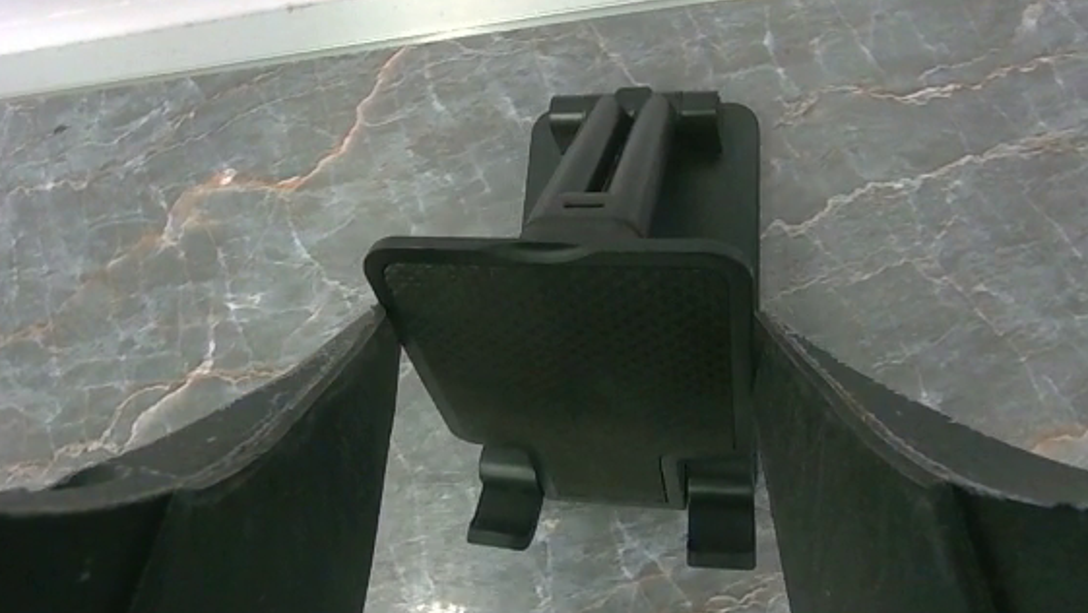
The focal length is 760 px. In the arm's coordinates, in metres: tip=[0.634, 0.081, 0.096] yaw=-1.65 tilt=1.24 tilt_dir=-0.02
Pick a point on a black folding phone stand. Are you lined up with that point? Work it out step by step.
Black folding phone stand: at (598, 348)
Spot straight below the gripper: (578, 330)
Gap right in the image ~ 0.005 m
Gap up in the image ~ -0.006 m
Image right, in the arm's axes = (cos(yaw), sin(yaw)) = (cos(-1.65), sin(-1.65)) = (-0.079, -0.997)
Image up, in the arm's axes = (-sin(yaw), cos(yaw)) = (0.997, -0.079)
Move = gap right * image right + gap up * image up = 0.005 * (-0.079, -0.997) + (-0.006) * (0.997, -0.079) = (-0.006, -0.005) m
New position = tip + move = (0.634, 0.081) + (-0.006, -0.005) = (0.628, 0.076) m
Length of the move = sqrt((-0.006)**2 + (-0.005)**2) = 0.008 m
Lined up (within 0.02 m)? 0.008 < 0.02, so yes
